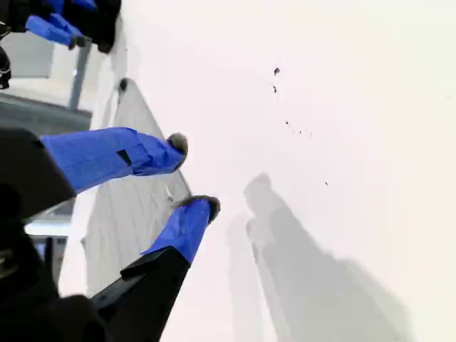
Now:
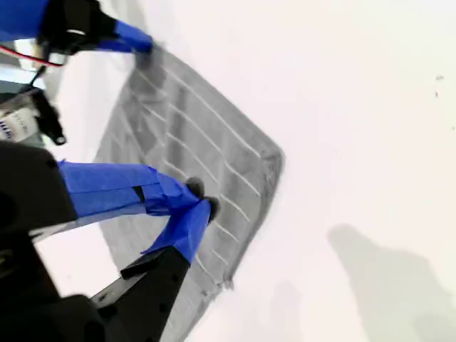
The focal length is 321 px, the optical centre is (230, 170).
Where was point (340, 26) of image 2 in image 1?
[220, 51]
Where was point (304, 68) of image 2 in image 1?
[199, 95]
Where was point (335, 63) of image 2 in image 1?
[216, 85]
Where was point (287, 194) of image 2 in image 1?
hidden
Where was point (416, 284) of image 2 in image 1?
[265, 316]
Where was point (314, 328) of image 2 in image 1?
out of view
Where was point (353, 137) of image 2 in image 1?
[223, 153]
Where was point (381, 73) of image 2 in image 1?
[241, 84]
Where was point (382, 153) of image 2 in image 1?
[241, 163]
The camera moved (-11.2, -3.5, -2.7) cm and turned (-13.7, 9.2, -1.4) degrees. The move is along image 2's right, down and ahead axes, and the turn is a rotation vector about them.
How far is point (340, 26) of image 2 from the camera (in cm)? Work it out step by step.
Same point in image 1: (220, 51)
Lens distortion: small
Corrected for the turn = (220, 51) rotated by (13.7, -9.2, 1.4) degrees = (167, -51)
Disparity in x = 167 − 340 = -173 px
Pixels from centre = 167 − 230 = -63 px
Depth = (focal length × move right − pixels from centre × move ahead) ÷ disparity = (321 × (-11.2) − (-63) × (-2.7)) ÷ (-173) = (-3595.2 − 170.1) ÷ (-173) = -3765.3 ÷ (-173) = 21.8 cm
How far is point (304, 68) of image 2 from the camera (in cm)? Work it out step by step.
Same point in image 1: (199, 95)
Lens distortion: small
Corrected for the turn = (199, 95) rotated by (13.7, -9.2, 1.4) degrees = (143, 2)
Disparity in x = 143 − 304 = -161 px
Pixels from centre = 143 − 230 = -87 px
Depth = (focal length × move right − pixels from centre × move ahead) ÷ disparity = (321 × (-11.2) − (-87) × (-2.7)) ÷ (-161) = (-3595.2 − 234.9) ÷ (-161) = -3830.1 ÷ (-161) = 23.8 cm
